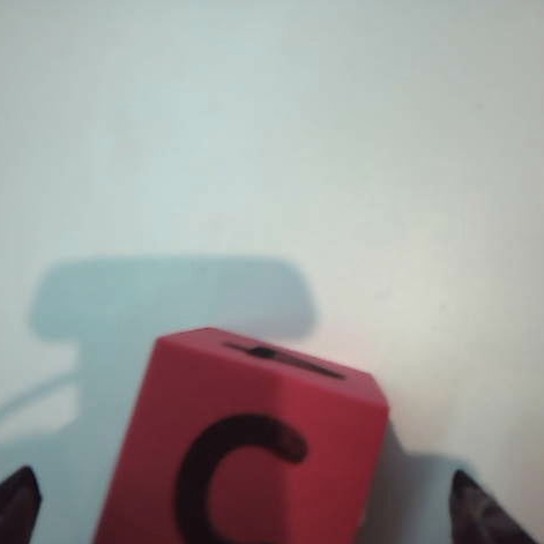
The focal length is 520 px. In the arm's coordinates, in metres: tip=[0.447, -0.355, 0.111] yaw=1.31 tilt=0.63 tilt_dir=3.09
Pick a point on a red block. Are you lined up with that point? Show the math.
Red block: at (250, 453)
Spot straight below the gripper: (251, 475)
Gap right in the picture ≈ -0.001 m
Gap up in the picture ≈ 0.005 m
Picture right, in the arm's axes = (cos(yaw), sin(yaw)) = (cos(1.31), sin(1.31)) = (0.258, 0.966)
Picture up, in the arm's axes = (-sin(yaw), cos(yaw)) = (-0.966, 0.258)
Move = gap right * picture right + gap up * picture up = -0.001 * (0.258, 0.966) + 0.005 * (-0.966, 0.258) = (-0.005, 0.000) m
Target = tip + move = (0.447, -0.355) + (-0.005, 0.000) = (0.442, -0.355) m
Distance to move = sqrt((-0.005)^2 + 0.000^2) = 0.005 m
Lined up (within 0.02 m)? 0.005 < 0.02, so yes
